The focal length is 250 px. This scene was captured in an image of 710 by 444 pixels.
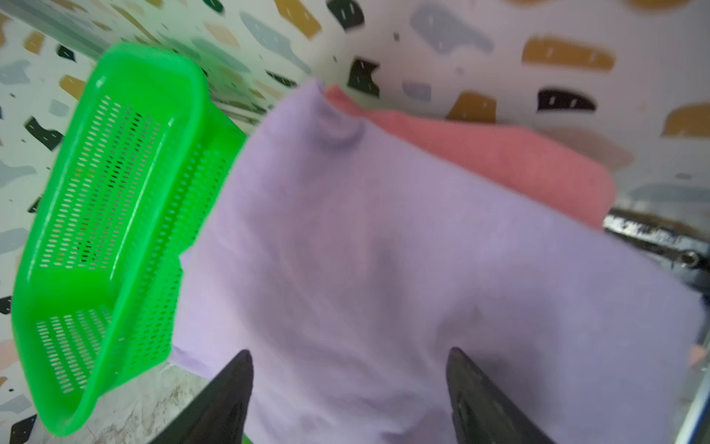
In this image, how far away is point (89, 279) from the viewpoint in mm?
381

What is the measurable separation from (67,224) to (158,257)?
24.0cm

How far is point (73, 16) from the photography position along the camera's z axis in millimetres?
329

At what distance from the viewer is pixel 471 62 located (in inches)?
5.00

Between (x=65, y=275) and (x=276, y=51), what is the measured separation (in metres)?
0.439

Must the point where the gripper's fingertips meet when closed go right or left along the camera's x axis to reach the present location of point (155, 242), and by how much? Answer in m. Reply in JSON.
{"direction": "left", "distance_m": 0.176}

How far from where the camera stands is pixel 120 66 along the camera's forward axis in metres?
0.312

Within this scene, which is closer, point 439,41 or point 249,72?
point 439,41

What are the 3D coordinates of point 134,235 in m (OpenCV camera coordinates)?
(-0.344, 0.025, 0.397)

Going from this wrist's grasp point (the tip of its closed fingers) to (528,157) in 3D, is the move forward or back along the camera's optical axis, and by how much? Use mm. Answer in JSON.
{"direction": "forward", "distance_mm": 35}

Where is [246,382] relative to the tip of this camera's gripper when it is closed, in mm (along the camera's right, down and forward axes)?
(-36, 3, -7)

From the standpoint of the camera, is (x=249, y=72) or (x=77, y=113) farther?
(x=77, y=113)

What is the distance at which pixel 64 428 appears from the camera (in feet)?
0.772

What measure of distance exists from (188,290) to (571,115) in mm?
235

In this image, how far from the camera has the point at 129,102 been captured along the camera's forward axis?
0.350 m

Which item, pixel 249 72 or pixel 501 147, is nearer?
pixel 501 147

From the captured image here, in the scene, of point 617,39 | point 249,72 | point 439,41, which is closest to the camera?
point 617,39

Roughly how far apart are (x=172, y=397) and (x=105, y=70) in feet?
1.314

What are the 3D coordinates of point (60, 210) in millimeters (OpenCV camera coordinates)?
(-395, -11, 338)

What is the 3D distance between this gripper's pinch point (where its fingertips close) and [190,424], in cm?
5.1

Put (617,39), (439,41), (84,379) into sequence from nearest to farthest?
1. (617,39)
2. (439,41)
3. (84,379)

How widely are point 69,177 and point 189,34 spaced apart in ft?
0.880

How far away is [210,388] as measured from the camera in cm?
7.3

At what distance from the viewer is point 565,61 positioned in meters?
0.105

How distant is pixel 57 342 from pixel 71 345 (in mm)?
15

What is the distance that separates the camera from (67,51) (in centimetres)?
36.8

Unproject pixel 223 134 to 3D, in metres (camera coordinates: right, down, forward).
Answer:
(-0.131, -0.081, 0.256)
